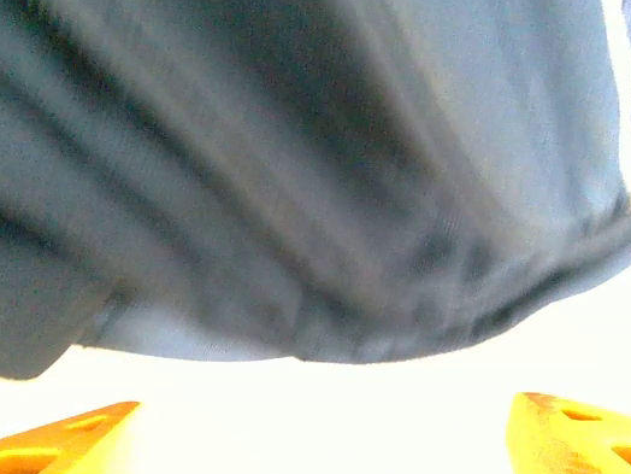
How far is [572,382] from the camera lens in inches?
8.52

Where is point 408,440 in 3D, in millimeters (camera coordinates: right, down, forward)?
(36, 78, 177)

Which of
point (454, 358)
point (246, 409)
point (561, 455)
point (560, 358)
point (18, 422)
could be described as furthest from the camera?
point (560, 358)

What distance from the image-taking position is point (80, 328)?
0.376 feet

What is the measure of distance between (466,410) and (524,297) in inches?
2.03

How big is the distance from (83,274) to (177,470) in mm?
67

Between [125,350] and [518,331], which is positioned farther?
[518,331]

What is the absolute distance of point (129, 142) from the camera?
0.110m

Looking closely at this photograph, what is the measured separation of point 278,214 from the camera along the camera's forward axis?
0.416ft

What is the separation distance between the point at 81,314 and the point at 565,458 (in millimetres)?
105

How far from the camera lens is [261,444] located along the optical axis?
0.148m

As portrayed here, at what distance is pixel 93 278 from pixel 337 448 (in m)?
0.101

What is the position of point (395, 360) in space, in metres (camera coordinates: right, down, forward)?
(0.028, 0.044, 0.165)

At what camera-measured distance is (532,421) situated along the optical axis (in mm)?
81

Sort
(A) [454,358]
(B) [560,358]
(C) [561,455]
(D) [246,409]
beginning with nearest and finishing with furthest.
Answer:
(C) [561,455], (D) [246,409], (A) [454,358], (B) [560,358]

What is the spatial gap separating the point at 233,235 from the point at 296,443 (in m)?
0.076

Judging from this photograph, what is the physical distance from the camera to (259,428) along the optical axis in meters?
0.147

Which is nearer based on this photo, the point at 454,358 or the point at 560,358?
the point at 454,358

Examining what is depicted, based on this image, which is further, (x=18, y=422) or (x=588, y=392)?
(x=588, y=392)

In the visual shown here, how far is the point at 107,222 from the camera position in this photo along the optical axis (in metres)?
0.111

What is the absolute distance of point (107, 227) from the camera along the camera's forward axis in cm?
11.1

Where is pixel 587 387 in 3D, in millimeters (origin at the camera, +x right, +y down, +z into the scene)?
(131, 73, 222)

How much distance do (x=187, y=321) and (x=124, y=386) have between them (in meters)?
0.024
